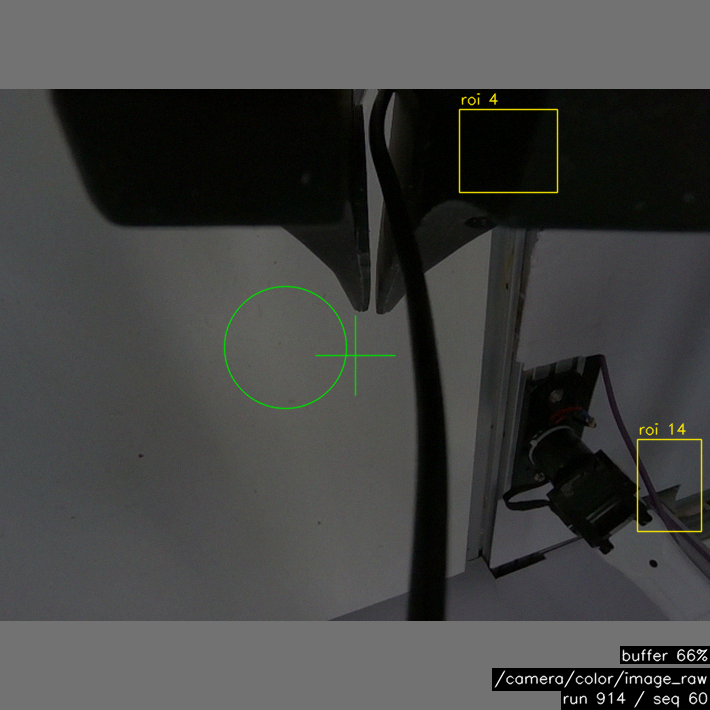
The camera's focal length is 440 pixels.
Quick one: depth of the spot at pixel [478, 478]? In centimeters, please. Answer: 59.4 cm.
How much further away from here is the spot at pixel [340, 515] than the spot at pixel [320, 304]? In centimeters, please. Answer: 16.3 cm.
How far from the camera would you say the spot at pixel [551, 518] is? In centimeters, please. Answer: 68.7 cm.
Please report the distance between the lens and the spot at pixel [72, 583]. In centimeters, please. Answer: 46.6 cm.
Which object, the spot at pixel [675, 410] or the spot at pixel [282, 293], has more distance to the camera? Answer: The spot at pixel [675, 410].
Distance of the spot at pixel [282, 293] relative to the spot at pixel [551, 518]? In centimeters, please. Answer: 59.2 cm.
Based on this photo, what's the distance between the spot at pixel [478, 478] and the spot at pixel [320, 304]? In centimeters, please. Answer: 36.9 cm.
